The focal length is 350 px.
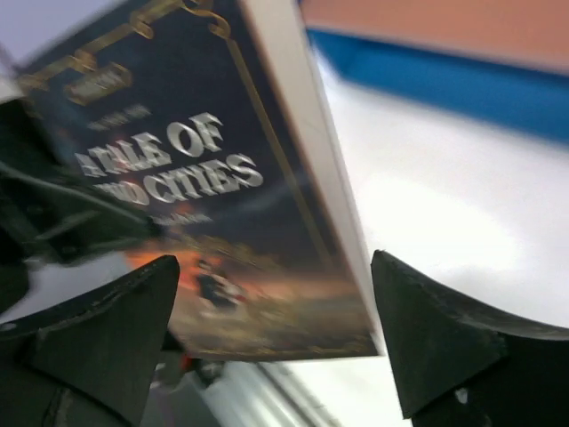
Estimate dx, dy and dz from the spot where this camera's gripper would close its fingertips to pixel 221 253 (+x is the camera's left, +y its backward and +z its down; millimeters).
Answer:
(26, -22, -1)

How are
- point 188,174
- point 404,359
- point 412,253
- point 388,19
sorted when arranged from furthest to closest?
point 412,253 → point 388,19 → point 188,174 → point 404,359

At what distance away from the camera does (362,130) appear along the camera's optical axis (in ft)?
1.567

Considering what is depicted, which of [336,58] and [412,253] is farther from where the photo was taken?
[336,58]

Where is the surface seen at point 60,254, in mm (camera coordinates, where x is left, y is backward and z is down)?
(139, -215, 24)

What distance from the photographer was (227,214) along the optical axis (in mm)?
156

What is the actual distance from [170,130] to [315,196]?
0.065 meters

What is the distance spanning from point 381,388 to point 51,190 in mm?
361

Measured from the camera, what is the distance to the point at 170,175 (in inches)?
6.26

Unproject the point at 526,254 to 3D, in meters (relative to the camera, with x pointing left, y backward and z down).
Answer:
(-0.232, -0.335, 0.037)

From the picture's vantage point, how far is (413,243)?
1.311ft

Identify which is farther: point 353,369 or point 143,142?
point 353,369

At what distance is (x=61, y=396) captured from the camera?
65mm

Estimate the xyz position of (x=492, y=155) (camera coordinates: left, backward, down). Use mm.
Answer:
(-223, -375, -66)

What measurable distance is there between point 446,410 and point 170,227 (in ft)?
0.472

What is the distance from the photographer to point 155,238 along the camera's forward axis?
0.610 ft

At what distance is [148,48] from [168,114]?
0.025 meters

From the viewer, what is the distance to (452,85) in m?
0.413

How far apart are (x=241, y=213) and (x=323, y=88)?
0.435 metres

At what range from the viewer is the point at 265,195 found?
0.463 feet

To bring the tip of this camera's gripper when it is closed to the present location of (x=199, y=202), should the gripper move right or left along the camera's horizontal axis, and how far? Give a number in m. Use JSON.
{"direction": "left", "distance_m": 0.034}

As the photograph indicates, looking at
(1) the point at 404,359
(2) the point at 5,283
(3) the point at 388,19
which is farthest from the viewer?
(3) the point at 388,19

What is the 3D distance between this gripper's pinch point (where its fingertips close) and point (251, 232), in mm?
17

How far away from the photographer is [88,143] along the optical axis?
0.170 m

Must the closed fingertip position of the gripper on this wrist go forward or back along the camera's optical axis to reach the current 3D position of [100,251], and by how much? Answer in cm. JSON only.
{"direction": "forward", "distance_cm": 5.9}

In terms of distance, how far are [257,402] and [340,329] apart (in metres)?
0.357

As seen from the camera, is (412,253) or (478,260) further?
(412,253)
